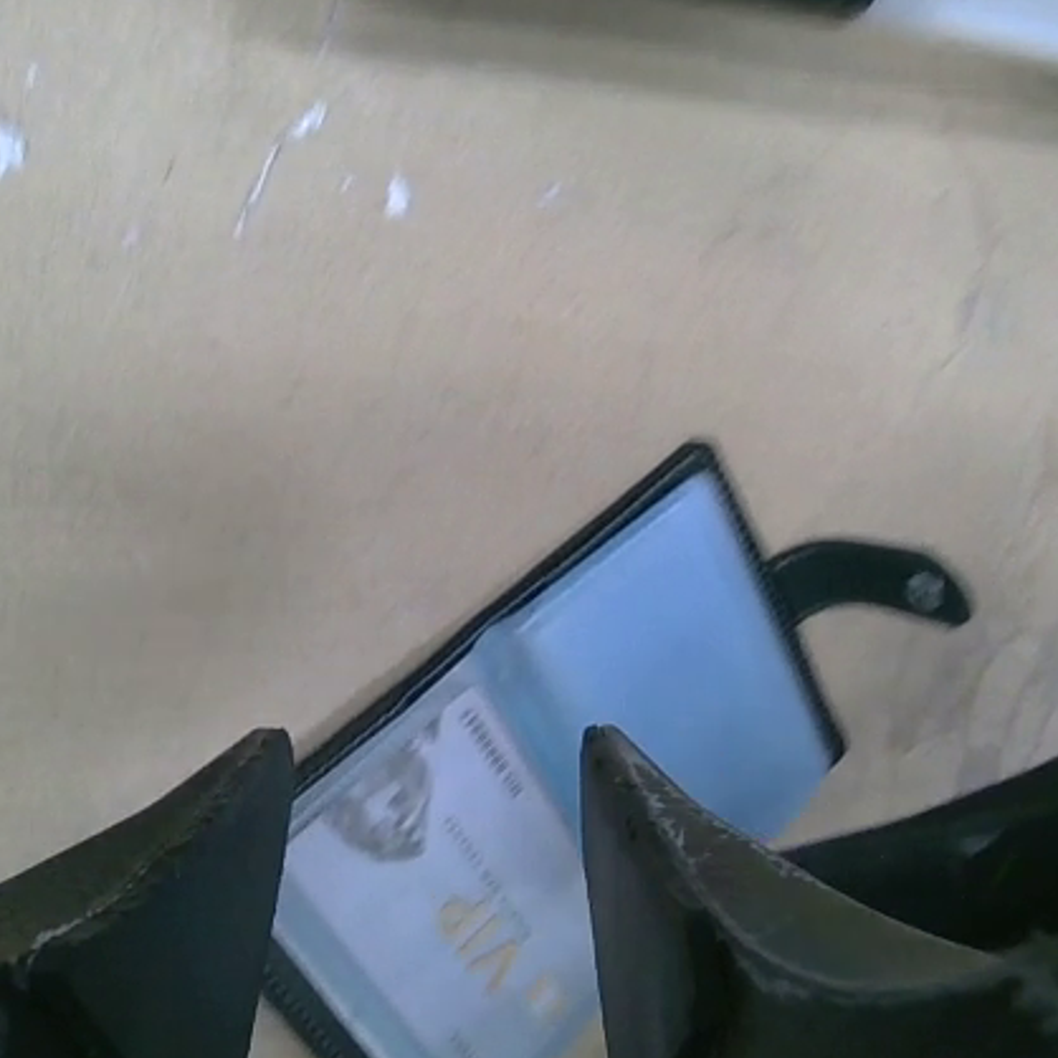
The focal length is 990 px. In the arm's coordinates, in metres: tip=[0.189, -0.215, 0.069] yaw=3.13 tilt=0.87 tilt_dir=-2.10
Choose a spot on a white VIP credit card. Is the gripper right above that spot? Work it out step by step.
White VIP credit card: pixel (439, 864)
Spot straight below the gripper: (295, 680)
Offset right in the picture ≈ 0.028 m
Offset up in the picture ≈ -0.042 m
Picture right, in the arm's axes = (cos(yaw), sin(yaw)) = (cos(3.13), sin(3.13)) = (-1.000, 0.012)
Picture up, in the arm's axes = (-sin(yaw), cos(yaw)) = (-0.012, -1.000)
Move = offset right × picture right + offset up × picture up = 0.028 × (-1.000, 0.012) + (-0.042) × (-0.012, -1.000) = (-0.027, 0.042) m
Target = tip + move = (0.189, -0.215) + (-0.027, 0.042) = (0.162, -0.173) m
Length of the move = √((-0.027)² + 0.042²) = 0.050 m
Lined up (within 0.02 m)? 0.050 ≥ 0.02, so no
